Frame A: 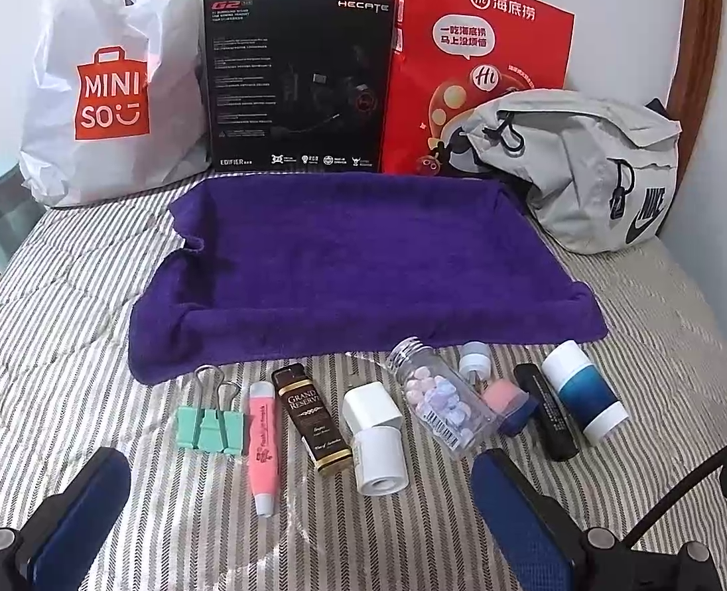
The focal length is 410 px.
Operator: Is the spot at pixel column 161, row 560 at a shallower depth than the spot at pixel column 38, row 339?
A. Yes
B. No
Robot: A
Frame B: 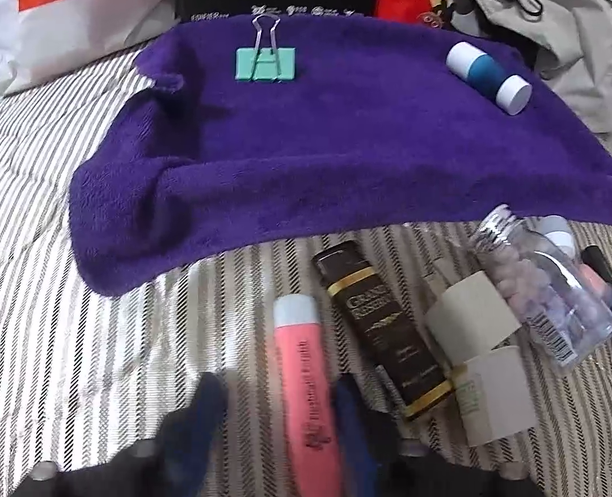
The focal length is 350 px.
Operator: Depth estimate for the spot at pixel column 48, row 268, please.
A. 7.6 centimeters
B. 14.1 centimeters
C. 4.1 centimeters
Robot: B
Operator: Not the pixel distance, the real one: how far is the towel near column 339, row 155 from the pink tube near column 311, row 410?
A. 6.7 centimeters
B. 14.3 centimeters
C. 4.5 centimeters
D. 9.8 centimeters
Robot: D
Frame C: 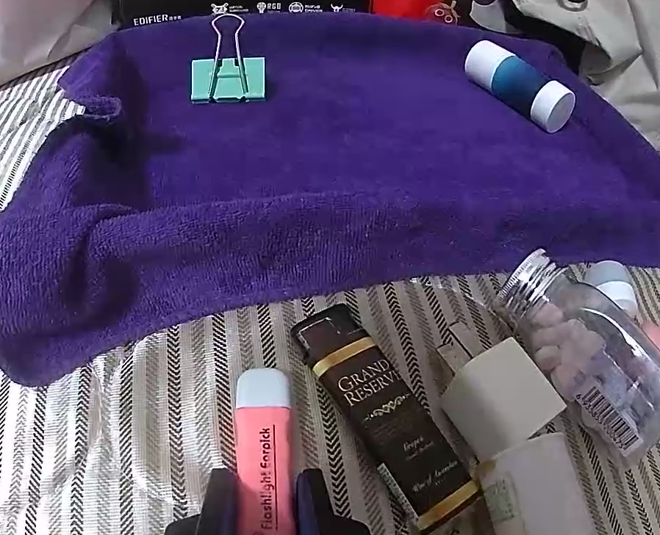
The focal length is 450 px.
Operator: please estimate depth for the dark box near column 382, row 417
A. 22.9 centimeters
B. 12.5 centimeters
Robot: B
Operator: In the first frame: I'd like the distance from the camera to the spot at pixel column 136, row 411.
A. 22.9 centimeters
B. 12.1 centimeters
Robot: A
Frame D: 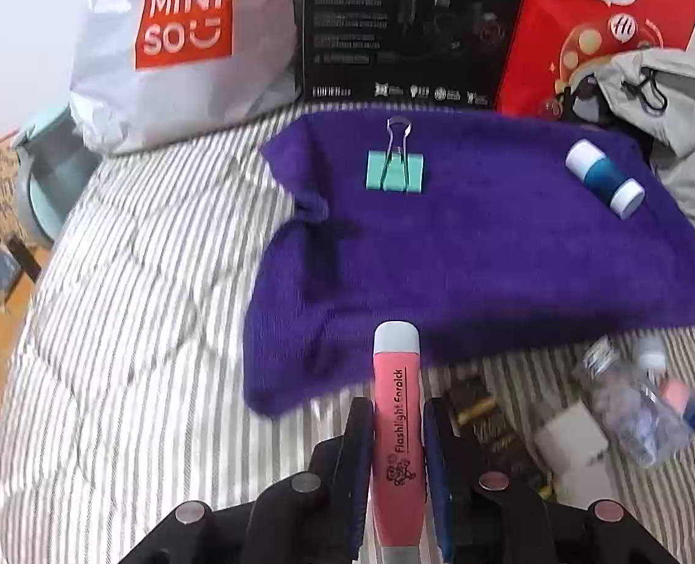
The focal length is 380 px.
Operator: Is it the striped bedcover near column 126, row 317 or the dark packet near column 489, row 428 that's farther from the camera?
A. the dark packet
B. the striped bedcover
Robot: B
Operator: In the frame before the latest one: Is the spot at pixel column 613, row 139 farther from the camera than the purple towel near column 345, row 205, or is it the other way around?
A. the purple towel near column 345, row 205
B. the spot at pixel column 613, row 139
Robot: B
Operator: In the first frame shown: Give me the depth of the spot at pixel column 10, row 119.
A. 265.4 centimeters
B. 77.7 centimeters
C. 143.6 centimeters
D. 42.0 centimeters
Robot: D
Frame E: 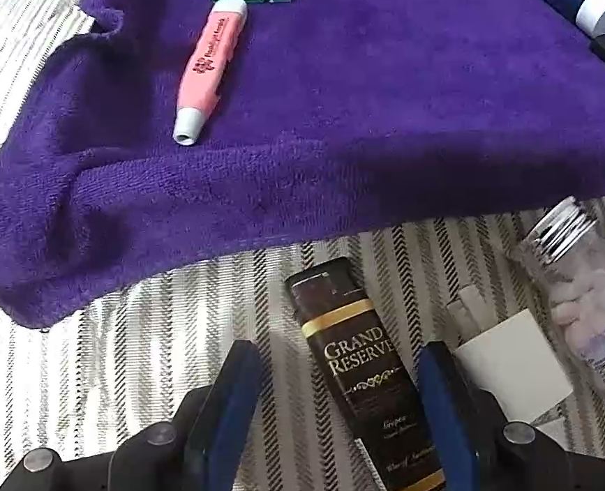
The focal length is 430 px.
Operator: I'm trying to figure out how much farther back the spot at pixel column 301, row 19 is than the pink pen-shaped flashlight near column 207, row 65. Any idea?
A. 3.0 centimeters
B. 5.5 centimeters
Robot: A
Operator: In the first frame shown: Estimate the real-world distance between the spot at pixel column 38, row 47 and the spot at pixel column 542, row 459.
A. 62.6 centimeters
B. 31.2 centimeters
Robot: A
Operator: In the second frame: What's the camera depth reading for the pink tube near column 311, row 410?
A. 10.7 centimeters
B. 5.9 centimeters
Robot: A
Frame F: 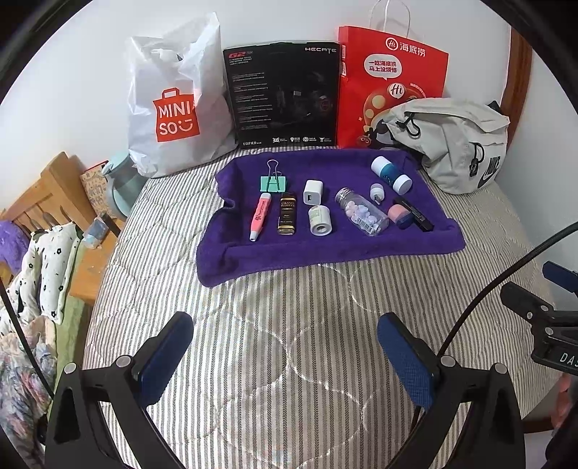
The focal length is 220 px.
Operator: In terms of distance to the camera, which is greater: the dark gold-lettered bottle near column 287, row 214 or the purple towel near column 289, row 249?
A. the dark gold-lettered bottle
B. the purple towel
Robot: A
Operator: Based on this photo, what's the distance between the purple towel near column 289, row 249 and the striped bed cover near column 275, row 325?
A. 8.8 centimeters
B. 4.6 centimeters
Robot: A
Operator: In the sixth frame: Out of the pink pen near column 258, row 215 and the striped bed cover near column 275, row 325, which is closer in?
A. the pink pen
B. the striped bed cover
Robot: B
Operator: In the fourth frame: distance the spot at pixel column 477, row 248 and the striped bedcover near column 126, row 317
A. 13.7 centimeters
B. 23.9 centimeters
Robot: B
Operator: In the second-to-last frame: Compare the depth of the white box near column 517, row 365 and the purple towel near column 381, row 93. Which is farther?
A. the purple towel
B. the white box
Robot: A
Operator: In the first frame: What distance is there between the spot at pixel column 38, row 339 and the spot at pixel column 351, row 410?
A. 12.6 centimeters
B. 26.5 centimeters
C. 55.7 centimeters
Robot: B
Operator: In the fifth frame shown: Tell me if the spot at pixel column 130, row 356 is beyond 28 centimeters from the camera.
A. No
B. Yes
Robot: A
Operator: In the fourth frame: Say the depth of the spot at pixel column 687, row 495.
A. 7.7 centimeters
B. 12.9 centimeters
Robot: B
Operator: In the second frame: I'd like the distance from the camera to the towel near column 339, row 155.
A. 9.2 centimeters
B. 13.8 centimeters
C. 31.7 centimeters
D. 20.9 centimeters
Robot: B
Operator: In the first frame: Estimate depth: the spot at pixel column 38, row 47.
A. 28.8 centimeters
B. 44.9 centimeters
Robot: A
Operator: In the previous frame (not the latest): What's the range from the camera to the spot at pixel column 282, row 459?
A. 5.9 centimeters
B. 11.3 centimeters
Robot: B
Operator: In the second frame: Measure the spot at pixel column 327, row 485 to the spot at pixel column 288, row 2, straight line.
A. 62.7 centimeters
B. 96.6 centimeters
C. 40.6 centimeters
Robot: C
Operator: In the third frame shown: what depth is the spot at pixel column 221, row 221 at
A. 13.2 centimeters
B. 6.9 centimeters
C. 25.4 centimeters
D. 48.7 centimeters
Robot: A
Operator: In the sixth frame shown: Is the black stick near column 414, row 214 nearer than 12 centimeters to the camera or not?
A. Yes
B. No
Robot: B
